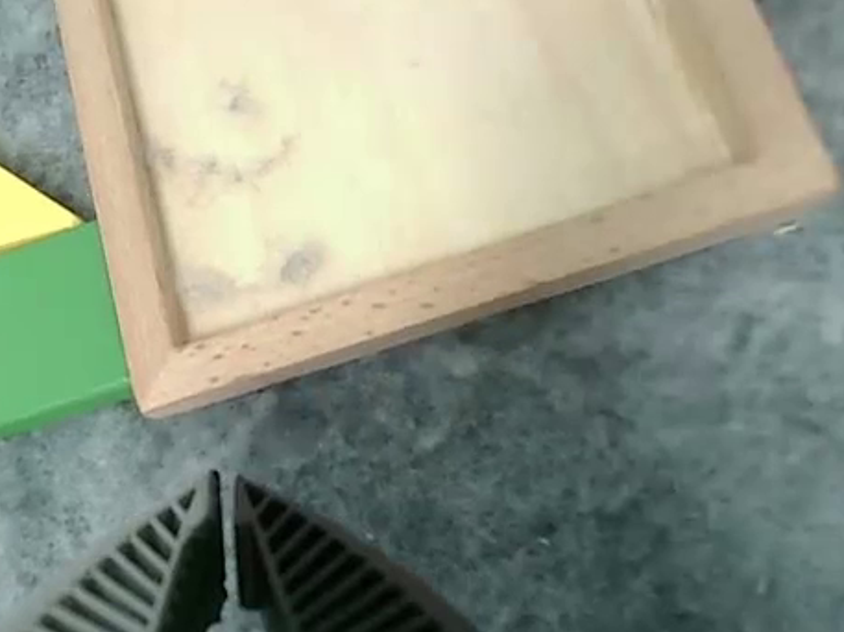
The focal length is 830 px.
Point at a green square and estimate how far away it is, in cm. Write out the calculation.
Location: (37, 331)
Edges: (15, 246), (56, 420)
Apparent size = √((56 - 15)² + (420 - 246)²) = 179 px
Physical size ≈ 3.7 cm
Depth = focal length × physical size / apparent size = 830 × 3.7 / 179 = 17.2 cm
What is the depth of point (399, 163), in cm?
14.8
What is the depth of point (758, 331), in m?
0.13
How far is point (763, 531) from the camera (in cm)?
12.5
